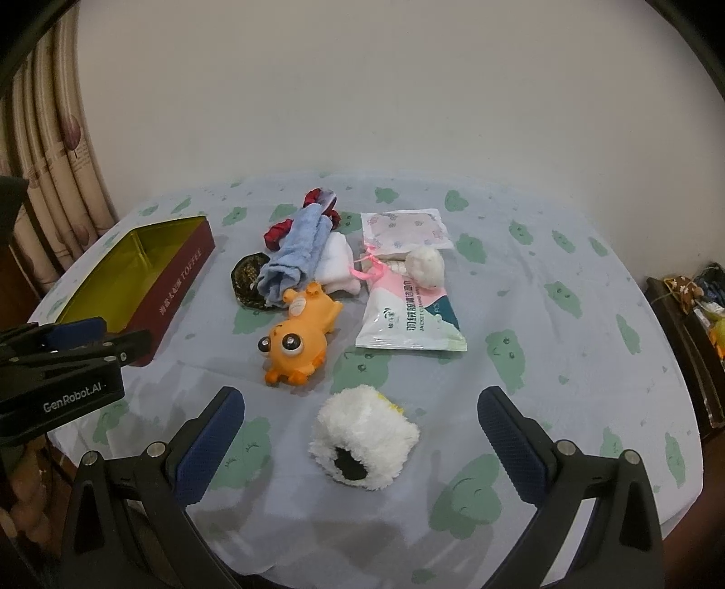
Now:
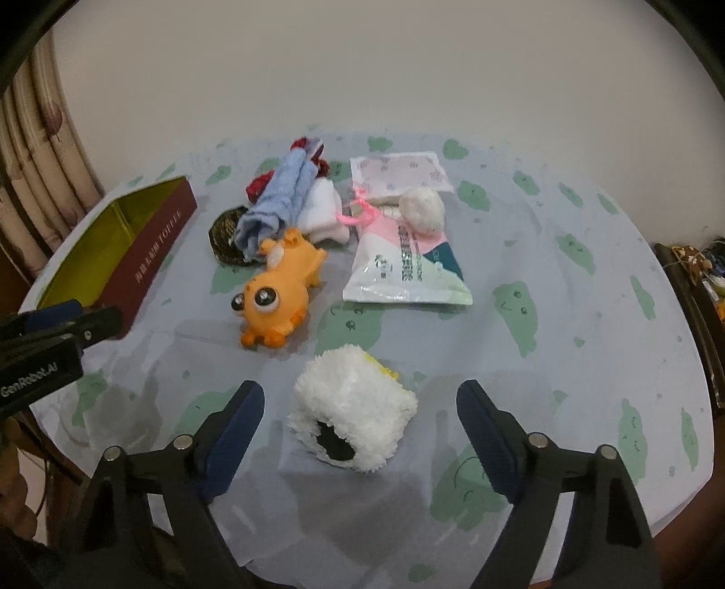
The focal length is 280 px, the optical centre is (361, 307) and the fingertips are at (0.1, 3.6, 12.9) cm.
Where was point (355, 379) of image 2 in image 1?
[370, 412]
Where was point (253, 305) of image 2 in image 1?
[280, 348]
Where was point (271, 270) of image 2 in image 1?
[293, 318]
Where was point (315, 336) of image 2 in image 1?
[331, 376]
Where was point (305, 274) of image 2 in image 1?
[324, 323]
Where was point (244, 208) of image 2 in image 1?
[265, 256]
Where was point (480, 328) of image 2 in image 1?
[473, 371]
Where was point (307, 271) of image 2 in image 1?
[326, 320]
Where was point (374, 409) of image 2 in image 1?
[384, 437]
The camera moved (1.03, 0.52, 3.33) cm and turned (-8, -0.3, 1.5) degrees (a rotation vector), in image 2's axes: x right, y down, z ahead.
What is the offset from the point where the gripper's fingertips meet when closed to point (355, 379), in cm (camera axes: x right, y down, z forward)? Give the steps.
In image 1: (370, 412)
Lens distortion: small
Without the rotation = (370, 412) rotated by (8, 0.3, -1.5) degrees = (373, 369)
Disparity in x = 373 − 355 = 18 px
Pixels from centre = 373 − 361 = 12 px
Depth = (focal length × move right − pixels from centre × move ahead) / disparity = (280 × 1.03 − 12 × 3.33) / 18 = (288.4 − 39.96) / 18 = 248.44 / 18 = 13.8 cm
Right of the camera = (x − centre x) × depth / focal length = (355 − 361) × 13.8 / 280 = -0.3 cm
Down from the camera = (y − centre y) × depth / focal length = (379 − 307) × 13.8 / 280 = 3.5 cm
Offset = (right, down, depth) − fingertips = (-0.3, 3.5, 13.8) − (0.1, 3.6, 12.9) = (-0.4, -0.1, 0.9) cm
Between the fingers? maybe
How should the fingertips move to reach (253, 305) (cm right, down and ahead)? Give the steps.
In image 1: (280, 348)
Lens distortion: too large to triangulate
Depth by eye ≈ 16.9 cm
Right of the camera ≈ -6.9 cm
Down from the camera ≈ -0.2 cm
Offset = (right, down, depth) − fingertips = (-6.9, -0.2, 16.9) − (0.1, 3.6, 12.9) = (-7.0, -3.8, 4.0) cm
Between the fingers? no
